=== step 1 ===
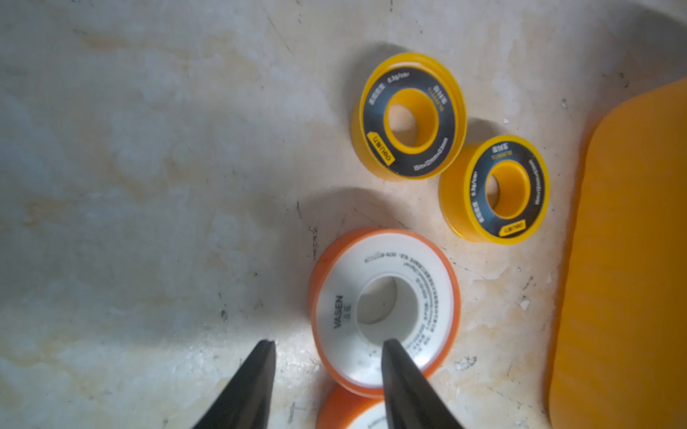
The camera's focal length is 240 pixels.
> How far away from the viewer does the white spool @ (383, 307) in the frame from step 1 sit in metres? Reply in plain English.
Somewhere near 0.135 meters.
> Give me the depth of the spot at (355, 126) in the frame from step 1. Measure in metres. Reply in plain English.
Roughly 0.118 meters.
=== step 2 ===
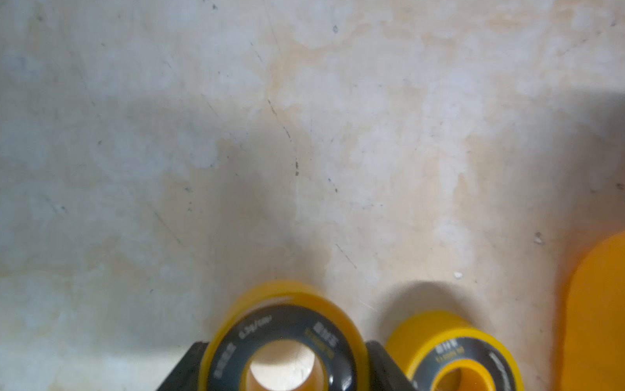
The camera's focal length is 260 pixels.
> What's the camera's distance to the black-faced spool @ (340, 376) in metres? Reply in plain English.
Somewhere near 0.071 meters.
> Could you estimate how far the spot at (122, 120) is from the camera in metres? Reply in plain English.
It's 0.110 meters away.
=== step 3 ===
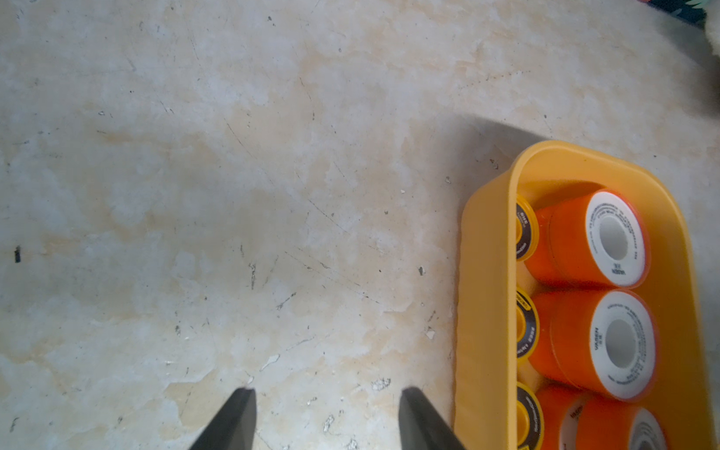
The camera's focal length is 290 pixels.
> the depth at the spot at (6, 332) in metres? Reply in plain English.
It's 0.145 meters away.
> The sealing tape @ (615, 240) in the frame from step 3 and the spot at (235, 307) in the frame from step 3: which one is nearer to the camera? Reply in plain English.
Closer: the spot at (235, 307) in the frame from step 3
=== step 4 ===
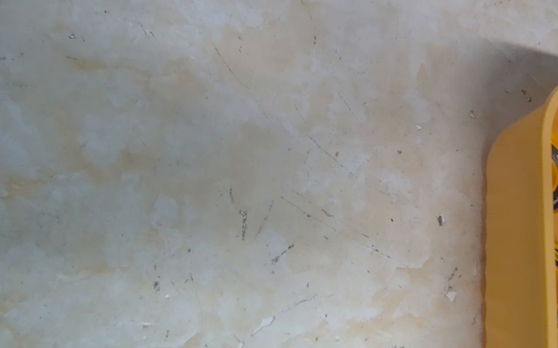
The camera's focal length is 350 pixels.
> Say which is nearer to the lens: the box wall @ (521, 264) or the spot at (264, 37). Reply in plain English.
The box wall @ (521, 264), it seems.
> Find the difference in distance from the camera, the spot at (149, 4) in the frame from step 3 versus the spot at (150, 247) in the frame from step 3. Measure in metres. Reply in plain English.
About 0.033 meters.
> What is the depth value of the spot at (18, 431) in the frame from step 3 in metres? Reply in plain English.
Estimated at 0.138 meters.
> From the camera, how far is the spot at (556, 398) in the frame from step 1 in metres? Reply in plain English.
0.146 meters from the camera.
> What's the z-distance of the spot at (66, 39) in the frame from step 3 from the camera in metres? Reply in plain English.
It's 0.186 meters away.
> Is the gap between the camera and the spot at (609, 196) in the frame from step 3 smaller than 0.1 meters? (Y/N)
N
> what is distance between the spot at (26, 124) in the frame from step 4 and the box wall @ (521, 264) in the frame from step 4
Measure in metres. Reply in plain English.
About 0.279 meters.
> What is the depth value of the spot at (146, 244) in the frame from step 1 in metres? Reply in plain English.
Roughly 0.111 meters.
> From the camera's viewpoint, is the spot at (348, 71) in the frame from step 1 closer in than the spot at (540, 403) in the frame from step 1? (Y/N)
Y
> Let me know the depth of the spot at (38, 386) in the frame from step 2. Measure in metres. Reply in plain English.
Roughly 0.098 meters.
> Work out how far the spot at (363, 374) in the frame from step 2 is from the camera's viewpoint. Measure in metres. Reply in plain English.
The depth is 0.074 meters.
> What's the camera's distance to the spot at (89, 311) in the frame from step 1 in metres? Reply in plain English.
Looks like 0.107 meters.
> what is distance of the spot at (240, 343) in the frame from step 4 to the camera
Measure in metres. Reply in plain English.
About 0.199 meters.
